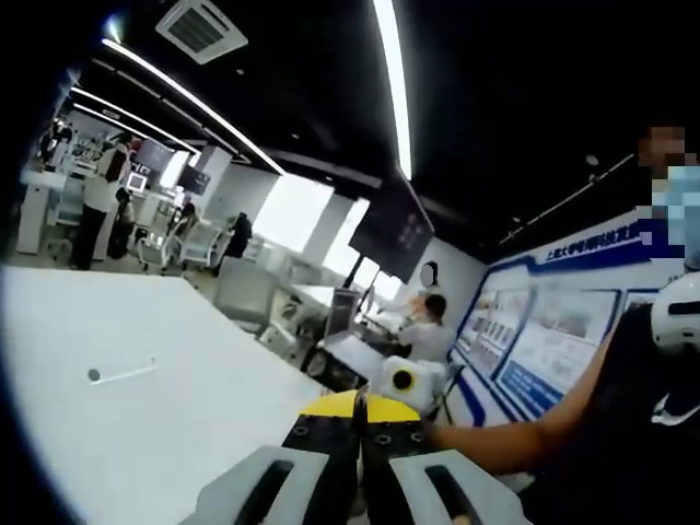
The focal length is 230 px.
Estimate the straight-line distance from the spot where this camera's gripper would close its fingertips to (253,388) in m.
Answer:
0.624

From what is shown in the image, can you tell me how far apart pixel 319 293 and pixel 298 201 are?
342.3cm

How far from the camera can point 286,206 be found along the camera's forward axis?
201.19 inches

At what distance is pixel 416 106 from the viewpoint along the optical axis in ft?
5.957

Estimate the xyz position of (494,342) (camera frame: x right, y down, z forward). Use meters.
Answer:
(1.640, 0.703, 2.475)

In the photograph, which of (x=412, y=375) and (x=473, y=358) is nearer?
(x=412, y=375)

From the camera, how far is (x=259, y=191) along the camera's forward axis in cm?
518.0

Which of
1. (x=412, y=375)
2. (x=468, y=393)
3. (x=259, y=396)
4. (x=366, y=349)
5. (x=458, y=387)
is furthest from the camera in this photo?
(x=458, y=387)

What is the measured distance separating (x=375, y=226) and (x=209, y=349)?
731 millimetres

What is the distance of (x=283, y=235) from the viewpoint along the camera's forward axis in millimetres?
5081

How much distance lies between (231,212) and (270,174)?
1450 millimetres

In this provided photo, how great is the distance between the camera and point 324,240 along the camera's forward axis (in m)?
4.983

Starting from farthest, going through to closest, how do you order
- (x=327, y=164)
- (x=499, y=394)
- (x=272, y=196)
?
1. (x=272, y=196)
2. (x=327, y=164)
3. (x=499, y=394)

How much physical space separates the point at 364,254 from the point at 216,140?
20.072 feet

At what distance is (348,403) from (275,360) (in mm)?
827

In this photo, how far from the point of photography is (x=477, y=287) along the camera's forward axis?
4.275 meters

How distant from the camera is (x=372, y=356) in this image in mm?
1099

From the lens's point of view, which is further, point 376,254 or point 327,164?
point 327,164

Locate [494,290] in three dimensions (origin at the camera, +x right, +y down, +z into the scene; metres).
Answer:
(2.190, 0.072, 3.389)

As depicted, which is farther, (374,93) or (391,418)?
(374,93)

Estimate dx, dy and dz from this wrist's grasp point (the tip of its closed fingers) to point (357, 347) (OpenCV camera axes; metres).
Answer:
(-0.022, 0.249, 0.985)

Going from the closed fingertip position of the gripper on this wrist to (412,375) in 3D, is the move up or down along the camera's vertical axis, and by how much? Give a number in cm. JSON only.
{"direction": "down", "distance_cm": 4.8}

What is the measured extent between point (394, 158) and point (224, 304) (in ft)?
10.165

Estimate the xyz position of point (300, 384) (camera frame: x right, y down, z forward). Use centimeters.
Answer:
(-21.9, 34.8, 75.0)

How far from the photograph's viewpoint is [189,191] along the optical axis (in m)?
2.536

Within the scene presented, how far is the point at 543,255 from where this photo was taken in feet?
7.286

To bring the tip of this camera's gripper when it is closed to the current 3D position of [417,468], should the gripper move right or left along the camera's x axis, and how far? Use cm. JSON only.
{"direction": "right", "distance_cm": 1.8}
